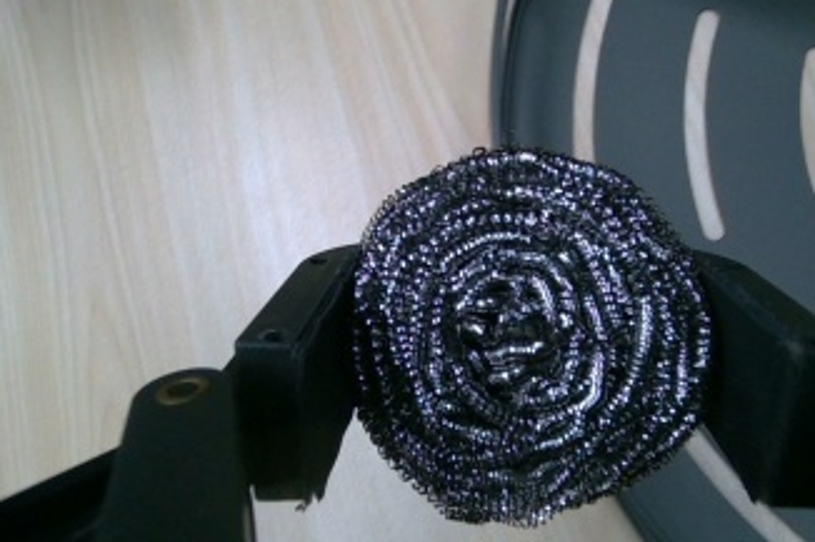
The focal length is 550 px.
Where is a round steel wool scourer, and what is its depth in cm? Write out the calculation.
Pixel: (533, 340)
Edges: (356, 338), (708, 338)
Apparent span = 708 - 356 = 352 px
Physical span ~ 5.3 cm
Distance from the camera = focal length * physical span / apparent span = 550 * 5.3 / 352 = 8.3 cm
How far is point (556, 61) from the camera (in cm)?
20.7
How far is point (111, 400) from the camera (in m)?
0.211
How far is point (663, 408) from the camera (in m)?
0.079
